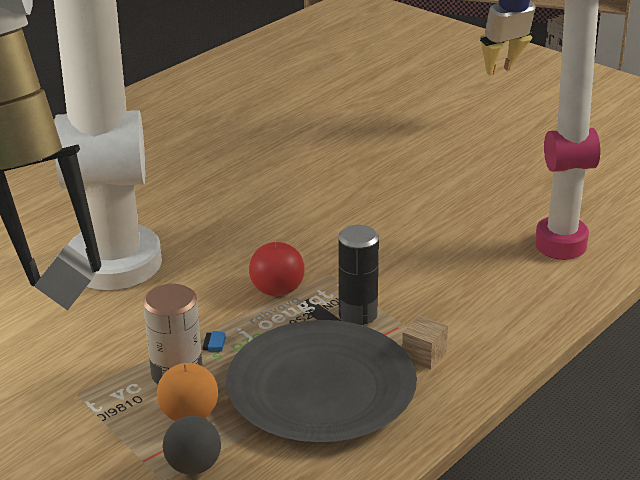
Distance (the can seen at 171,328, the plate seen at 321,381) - 0.20 meters
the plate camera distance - 1.53 meters
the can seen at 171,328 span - 0.10 meters
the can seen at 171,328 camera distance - 1.47 meters
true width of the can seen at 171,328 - 0.06 meters
